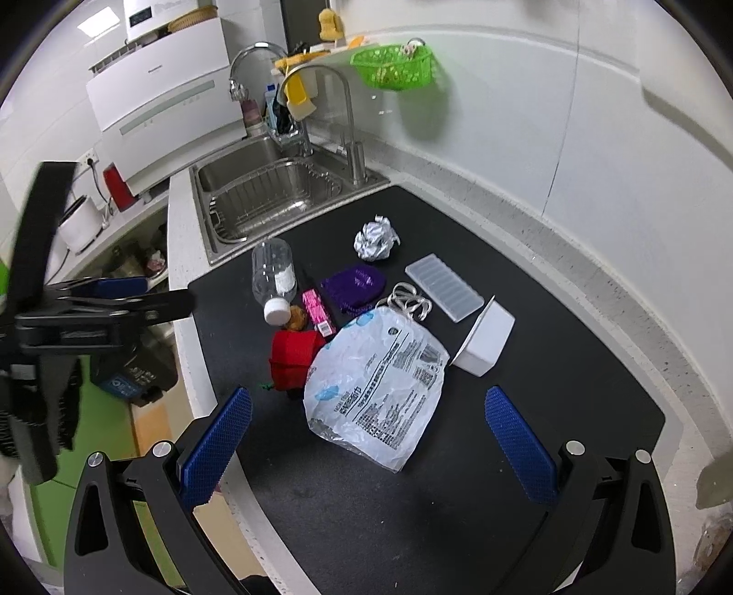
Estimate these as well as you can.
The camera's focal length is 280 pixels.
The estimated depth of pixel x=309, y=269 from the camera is 0.409 metres.
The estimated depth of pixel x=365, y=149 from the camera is 0.643 metres.
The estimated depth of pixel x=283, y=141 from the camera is 0.637 metres.
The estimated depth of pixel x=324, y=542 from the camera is 0.196 metres.
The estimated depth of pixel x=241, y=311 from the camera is 0.371 metres.
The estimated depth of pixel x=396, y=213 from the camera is 0.480 metres.
